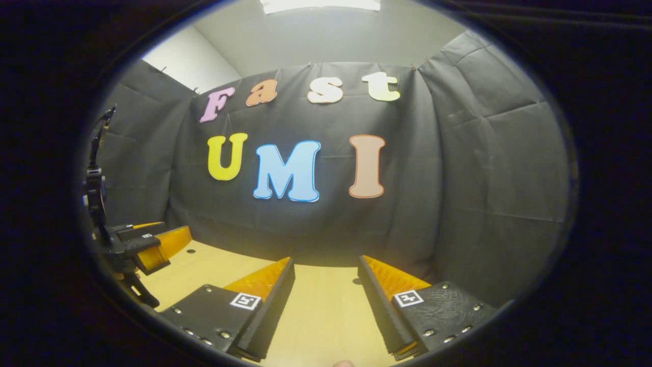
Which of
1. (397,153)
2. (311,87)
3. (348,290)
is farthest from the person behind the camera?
(311,87)

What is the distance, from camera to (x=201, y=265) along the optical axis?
0.496 metres

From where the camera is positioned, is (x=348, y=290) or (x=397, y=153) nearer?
(x=348, y=290)

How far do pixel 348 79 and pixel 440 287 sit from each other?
3.583ft

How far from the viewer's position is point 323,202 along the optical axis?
72.6cm

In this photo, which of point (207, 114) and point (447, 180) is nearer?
point (447, 180)

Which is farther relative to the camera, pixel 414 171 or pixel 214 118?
pixel 214 118

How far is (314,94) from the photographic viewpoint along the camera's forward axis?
31.33 inches

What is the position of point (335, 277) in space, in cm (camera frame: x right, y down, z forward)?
(3.7, 42.8, 60.2)

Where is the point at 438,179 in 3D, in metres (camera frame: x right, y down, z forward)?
(0.515, -0.045, 0.628)

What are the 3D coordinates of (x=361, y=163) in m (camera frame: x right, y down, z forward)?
(0.154, -0.121, 0.696)

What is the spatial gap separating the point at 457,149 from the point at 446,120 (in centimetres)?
19.6

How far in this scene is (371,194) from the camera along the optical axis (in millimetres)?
690

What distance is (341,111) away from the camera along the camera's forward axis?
75.9 cm

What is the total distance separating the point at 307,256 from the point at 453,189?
752mm

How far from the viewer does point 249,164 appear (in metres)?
0.796

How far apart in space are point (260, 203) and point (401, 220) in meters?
0.678

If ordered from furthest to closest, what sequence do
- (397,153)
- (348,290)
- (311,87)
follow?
(311,87), (397,153), (348,290)

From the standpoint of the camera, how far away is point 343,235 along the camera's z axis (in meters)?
0.712

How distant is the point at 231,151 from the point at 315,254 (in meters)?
0.790

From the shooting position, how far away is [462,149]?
1.644 feet

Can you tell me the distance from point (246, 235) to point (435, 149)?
1078 millimetres

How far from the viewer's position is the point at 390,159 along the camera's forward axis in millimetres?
702
